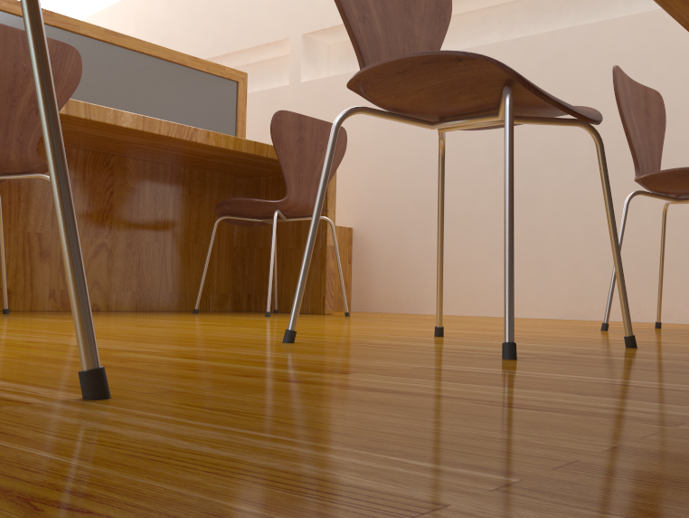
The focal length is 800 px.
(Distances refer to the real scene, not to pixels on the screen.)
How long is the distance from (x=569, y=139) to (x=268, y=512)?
10.6ft

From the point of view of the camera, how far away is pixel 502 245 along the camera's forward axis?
3470mm

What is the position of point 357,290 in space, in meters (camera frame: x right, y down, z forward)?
(0.06, 0.15, 3.96)

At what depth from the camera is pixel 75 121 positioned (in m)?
2.32

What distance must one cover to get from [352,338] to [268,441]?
0.99 meters

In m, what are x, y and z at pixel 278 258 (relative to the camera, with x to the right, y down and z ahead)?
(-0.27, 0.00, 3.26)

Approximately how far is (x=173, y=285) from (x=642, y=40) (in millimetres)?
2057

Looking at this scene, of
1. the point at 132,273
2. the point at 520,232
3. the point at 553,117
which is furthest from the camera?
the point at 520,232

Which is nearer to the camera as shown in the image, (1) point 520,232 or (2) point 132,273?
(2) point 132,273

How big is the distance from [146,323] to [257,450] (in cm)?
149

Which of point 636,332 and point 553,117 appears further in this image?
point 636,332

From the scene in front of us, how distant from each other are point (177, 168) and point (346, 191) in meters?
1.14

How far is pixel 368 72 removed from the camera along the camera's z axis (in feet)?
3.74

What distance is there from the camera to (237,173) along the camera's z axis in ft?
10.6

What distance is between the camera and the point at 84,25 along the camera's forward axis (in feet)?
9.32

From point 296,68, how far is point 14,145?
256cm

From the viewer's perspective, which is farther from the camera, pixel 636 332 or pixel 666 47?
pixel 666 47

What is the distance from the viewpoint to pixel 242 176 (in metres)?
3.31

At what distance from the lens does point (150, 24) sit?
5148 millimetres

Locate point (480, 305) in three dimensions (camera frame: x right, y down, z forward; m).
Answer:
(0.60, 0.20, 3.52)

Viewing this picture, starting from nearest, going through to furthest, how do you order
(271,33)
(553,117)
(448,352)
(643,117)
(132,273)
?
(448,352), (553,117), (643,117), (132,273), (271,33)

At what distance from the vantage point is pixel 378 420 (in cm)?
45

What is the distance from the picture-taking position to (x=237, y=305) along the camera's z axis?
3.34 metres
